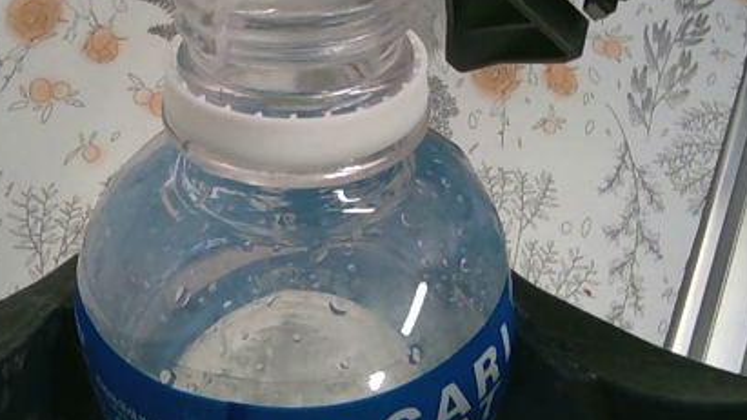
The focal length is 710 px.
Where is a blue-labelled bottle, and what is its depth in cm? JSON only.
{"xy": [289, 315], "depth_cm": 8.3}
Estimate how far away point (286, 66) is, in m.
0.069
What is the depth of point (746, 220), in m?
0.391
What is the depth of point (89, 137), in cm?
36.0
